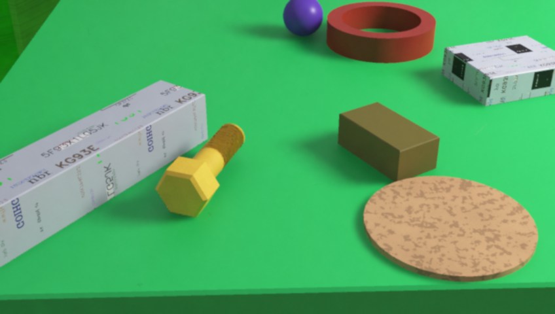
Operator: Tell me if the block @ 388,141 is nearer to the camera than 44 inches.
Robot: Yep
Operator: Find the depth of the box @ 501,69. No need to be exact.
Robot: 23 inches
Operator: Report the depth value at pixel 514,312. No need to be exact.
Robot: 16 inches
